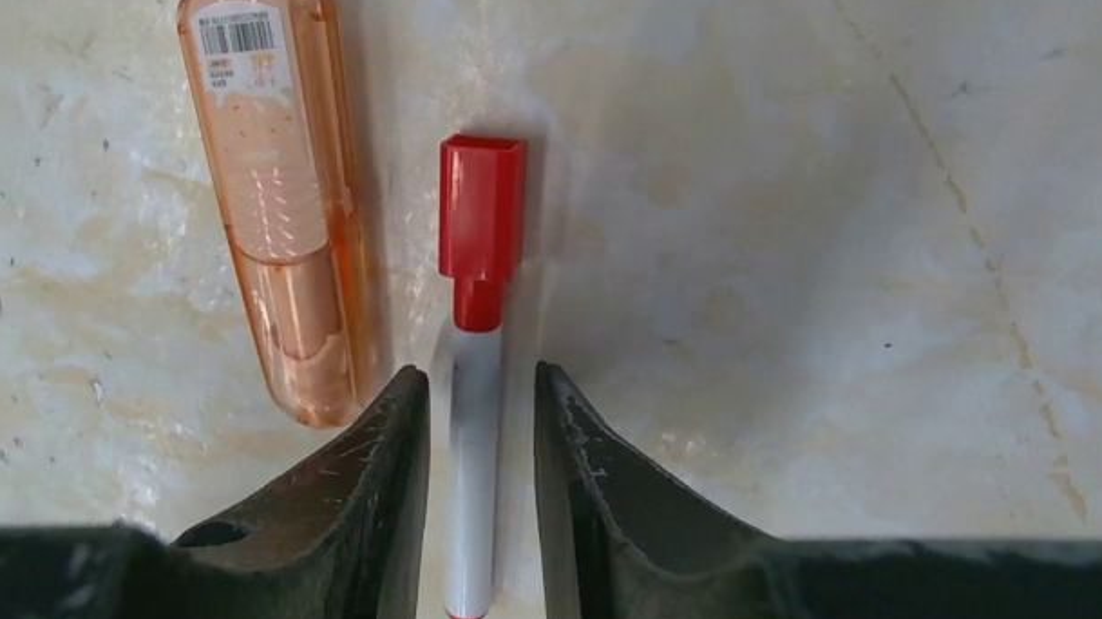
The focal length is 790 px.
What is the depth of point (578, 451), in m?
0.100
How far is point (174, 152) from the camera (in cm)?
15.5
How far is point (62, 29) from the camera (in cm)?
15.2
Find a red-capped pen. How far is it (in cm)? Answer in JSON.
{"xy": [473, 467], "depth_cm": 15.3}
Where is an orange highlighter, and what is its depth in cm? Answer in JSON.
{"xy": [279, 189], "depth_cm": 13.7}
